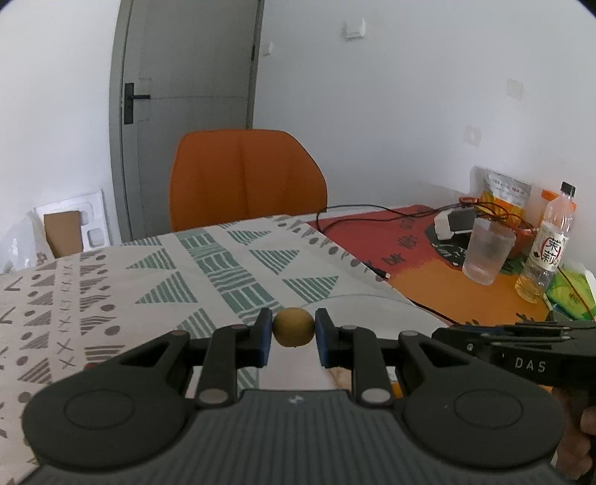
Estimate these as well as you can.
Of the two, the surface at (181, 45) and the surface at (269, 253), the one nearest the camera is the surface at (269, 253).
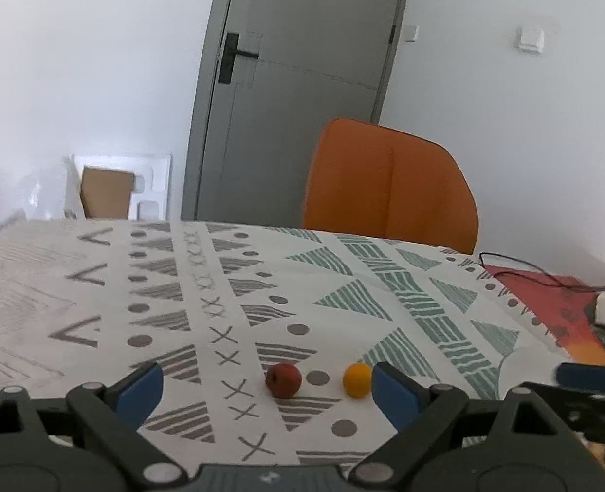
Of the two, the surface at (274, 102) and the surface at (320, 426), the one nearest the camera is the surface at (320, 426).
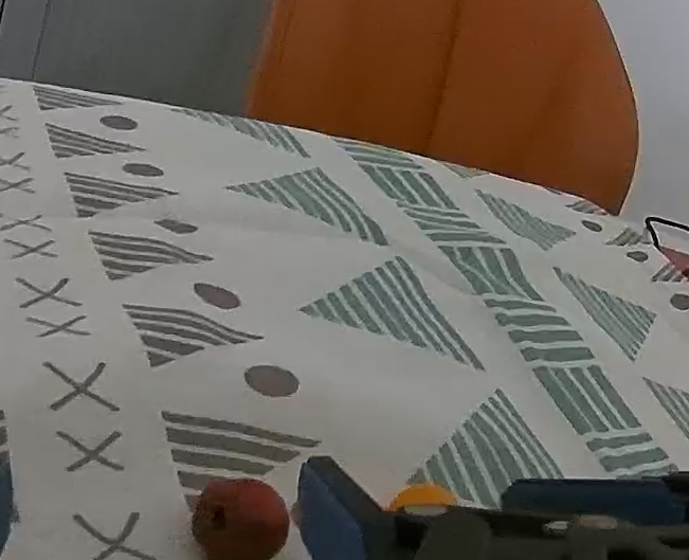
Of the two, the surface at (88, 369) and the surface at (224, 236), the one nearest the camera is the surface at (88, 369).
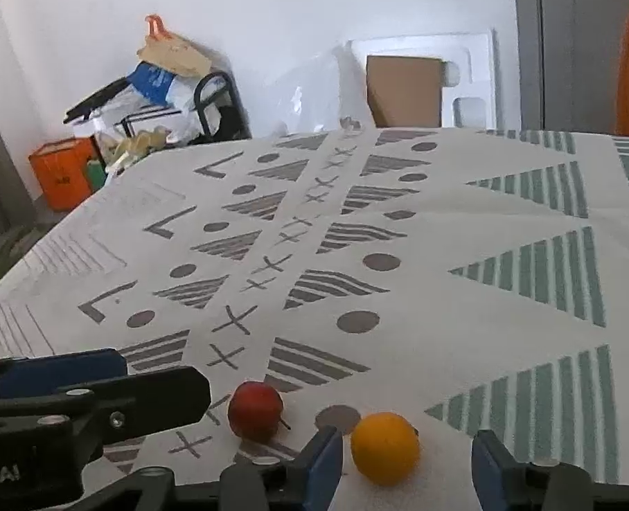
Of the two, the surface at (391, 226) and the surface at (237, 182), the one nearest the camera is the surface at (391, 226).
